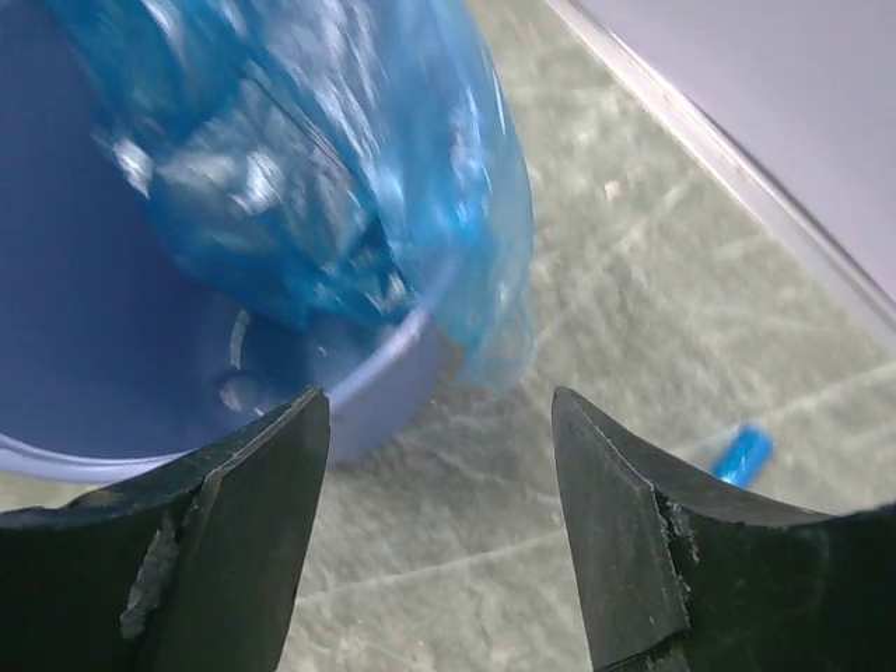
(1) Tell me the sideways distance I'd have to cover to line up with the translucent blue trash bag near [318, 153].
Solution: 6.0 centimetres left
(2) Measured only along the gripper's pointing direction, how far away from the fingertips is the translucent blue trash bag?
Solution: 14.3 centimetres
